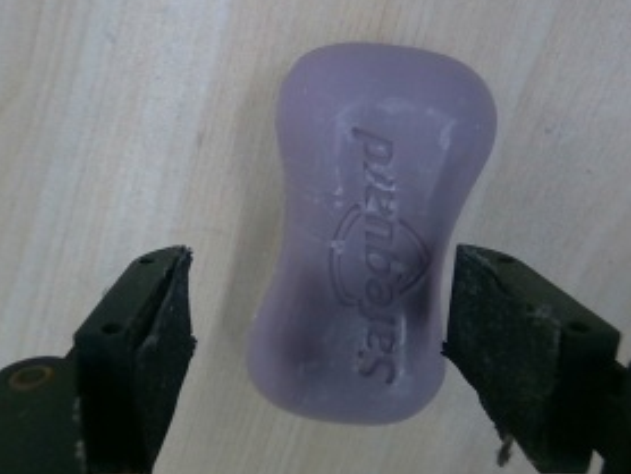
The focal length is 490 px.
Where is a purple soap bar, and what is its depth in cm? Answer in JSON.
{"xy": [386, 107], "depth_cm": 10.1}
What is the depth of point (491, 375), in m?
0.085
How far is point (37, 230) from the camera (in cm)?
14.1
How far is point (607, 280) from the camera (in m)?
0.143
